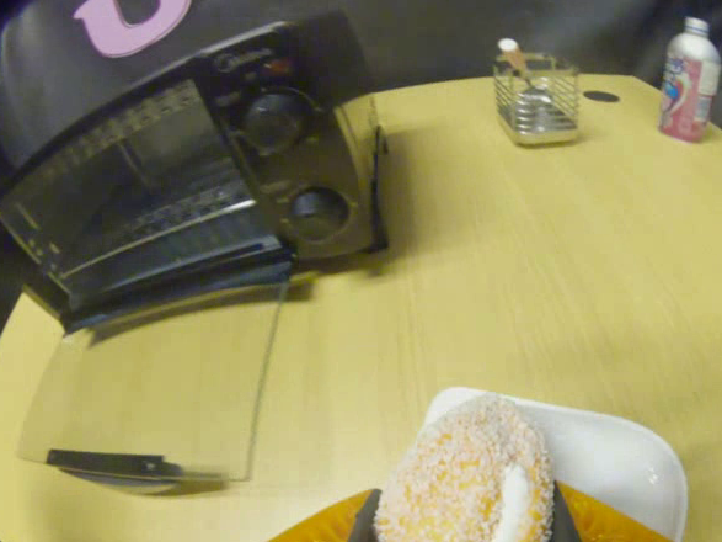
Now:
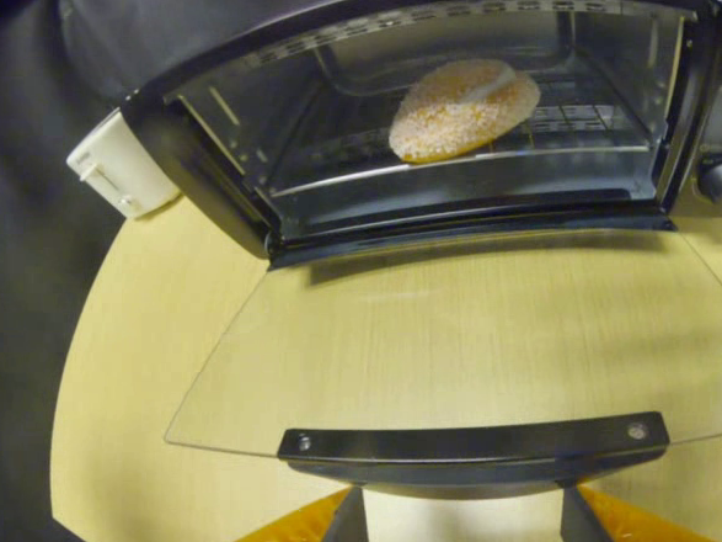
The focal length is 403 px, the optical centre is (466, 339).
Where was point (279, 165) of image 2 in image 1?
[73, 253]
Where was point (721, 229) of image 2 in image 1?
[381, 261]
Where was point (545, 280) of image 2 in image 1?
[206, 330]
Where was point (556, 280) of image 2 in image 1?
[213, 329]
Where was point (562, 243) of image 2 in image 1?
[230, 298]
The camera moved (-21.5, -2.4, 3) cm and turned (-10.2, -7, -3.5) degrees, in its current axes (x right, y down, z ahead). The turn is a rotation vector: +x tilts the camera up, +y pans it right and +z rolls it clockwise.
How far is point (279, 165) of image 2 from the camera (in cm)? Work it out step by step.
Match in image 1: (73, 253)
Lens distortion: too large to triangulate
Depth by eye ≈ 23.1 cm
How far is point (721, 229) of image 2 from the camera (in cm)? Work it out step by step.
Match in image 1: (381, 261)
Lens distortion: too large to triangulate
Depth by eye ≈ 25.4 cm
